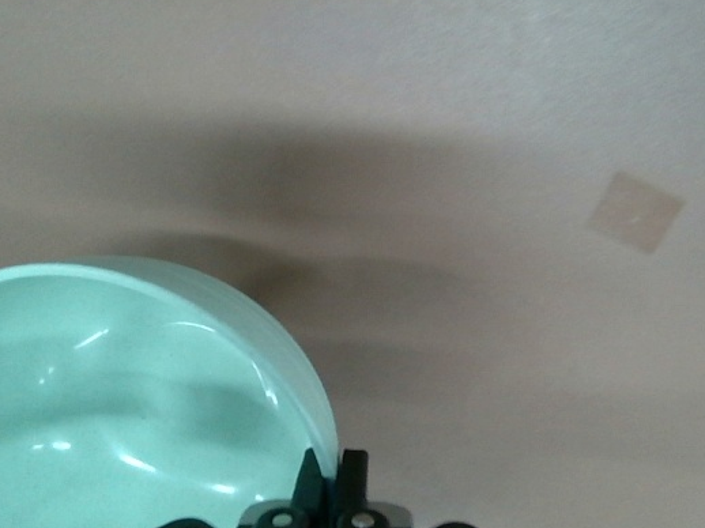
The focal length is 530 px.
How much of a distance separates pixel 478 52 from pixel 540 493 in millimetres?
197

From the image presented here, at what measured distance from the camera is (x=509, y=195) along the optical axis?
0.201 metres

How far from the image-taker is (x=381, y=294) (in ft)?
0.719

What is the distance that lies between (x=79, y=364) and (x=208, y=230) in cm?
6.9

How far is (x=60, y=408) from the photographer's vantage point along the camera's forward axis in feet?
0.613

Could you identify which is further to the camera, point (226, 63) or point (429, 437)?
point (429, 437)

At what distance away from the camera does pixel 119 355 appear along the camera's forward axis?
19.1 centimetres

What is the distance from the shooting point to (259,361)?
138 millimetres

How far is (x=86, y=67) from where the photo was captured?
8.02 inches

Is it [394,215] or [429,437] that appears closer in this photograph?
[394,215]

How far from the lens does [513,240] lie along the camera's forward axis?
206 millimetres

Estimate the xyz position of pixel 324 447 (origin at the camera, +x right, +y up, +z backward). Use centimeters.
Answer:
(-0.7, -4.9, -13.9)

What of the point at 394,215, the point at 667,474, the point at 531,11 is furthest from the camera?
the point at 667,474

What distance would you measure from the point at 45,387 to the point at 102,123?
101 millimetres

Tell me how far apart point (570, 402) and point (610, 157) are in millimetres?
106

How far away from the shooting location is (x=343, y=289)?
8.66 inches

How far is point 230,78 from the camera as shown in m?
0.199

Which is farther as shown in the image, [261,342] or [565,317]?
[565,317]

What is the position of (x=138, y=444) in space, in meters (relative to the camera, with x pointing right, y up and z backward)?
(-0.080, -0.068, -0.197)

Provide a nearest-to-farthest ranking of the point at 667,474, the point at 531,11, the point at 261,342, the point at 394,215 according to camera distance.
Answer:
the point at 261,342, the point at 531,11, the point at 394,215, the point at 667,474

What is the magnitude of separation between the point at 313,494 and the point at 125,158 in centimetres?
15.2

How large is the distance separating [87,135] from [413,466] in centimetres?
20.0

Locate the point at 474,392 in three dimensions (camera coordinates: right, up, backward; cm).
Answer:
(5.4, -5.7, -22.9)
